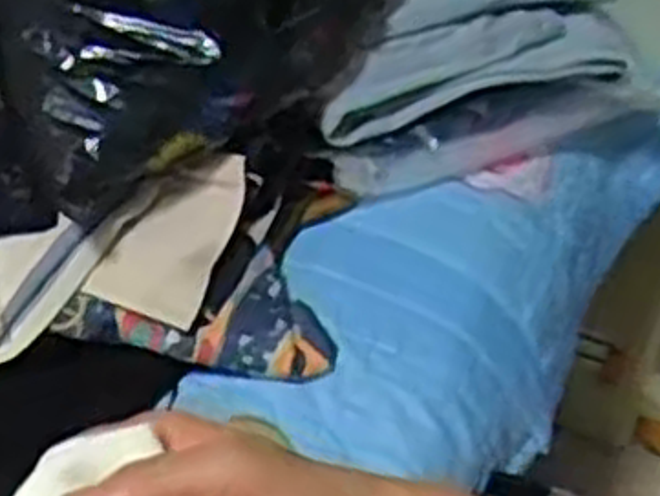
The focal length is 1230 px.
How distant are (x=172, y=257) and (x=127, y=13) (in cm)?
14.5

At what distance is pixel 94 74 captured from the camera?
69.6 centimetres

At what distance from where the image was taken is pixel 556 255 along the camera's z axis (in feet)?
2.829

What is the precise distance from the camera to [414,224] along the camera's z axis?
82.1cm

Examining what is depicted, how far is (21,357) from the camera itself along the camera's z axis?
0.697 m

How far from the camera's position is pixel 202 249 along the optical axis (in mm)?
731

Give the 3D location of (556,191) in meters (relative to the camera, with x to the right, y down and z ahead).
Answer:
(0.152, -0.041, 0.891)

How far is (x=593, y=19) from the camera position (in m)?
0.918

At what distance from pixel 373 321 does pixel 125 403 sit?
0.523ft

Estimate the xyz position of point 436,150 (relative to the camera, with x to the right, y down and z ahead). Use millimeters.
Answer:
(68, -65, 843)

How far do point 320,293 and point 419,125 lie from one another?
0.137 m

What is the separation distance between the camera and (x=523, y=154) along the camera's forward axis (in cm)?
87.7

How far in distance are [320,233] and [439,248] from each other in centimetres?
7.5

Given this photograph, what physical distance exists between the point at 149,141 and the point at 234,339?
0.408 feet

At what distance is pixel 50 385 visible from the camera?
700mm

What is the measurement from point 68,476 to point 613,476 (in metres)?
0.989

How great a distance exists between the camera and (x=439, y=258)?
0.810 meters

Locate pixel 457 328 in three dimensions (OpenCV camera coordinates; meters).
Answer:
(0.075, 0.047, 0.787)
